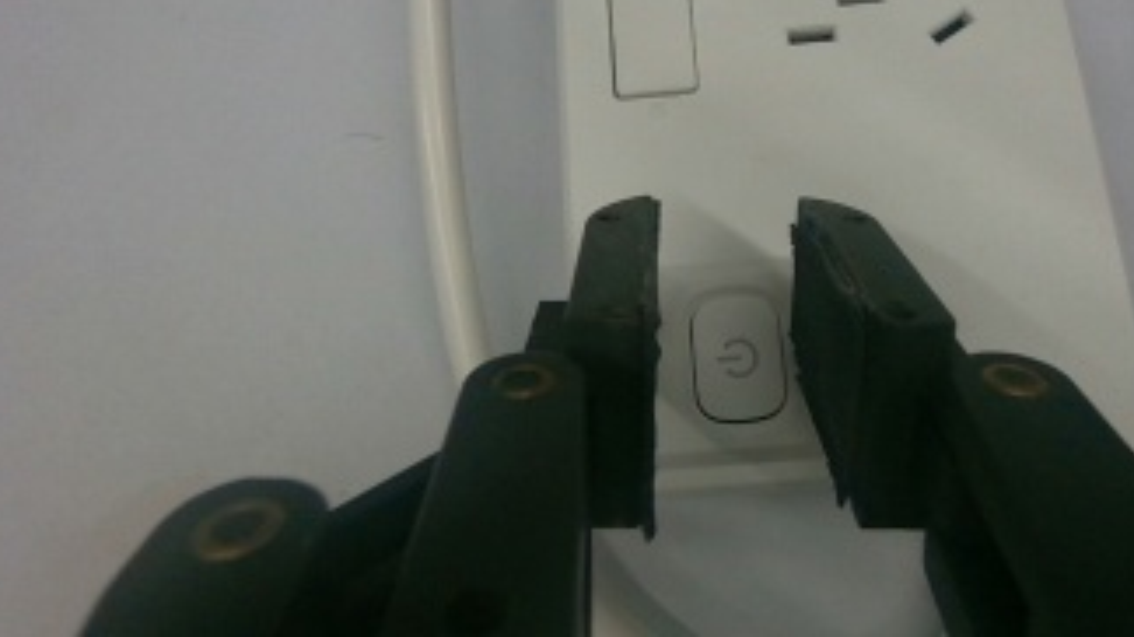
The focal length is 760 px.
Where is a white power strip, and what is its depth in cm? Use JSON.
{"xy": [817, 47], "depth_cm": 12.5}
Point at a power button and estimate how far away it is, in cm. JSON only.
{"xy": [736, 320], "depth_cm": 11.3}
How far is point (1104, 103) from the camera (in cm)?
14.5
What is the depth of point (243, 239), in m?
0.15
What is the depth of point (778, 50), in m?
0.12
